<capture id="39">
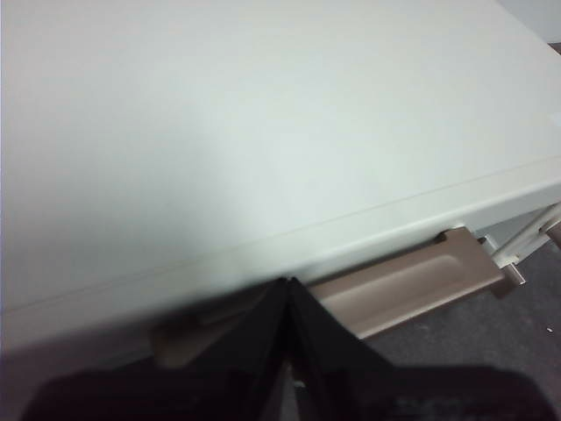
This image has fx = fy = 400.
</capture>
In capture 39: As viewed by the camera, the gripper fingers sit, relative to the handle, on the left.
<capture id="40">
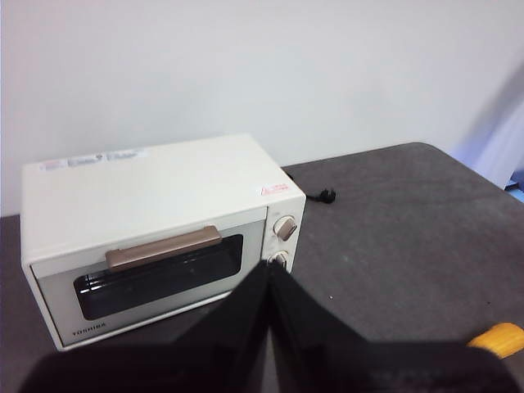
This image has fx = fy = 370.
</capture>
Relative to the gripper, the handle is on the left.
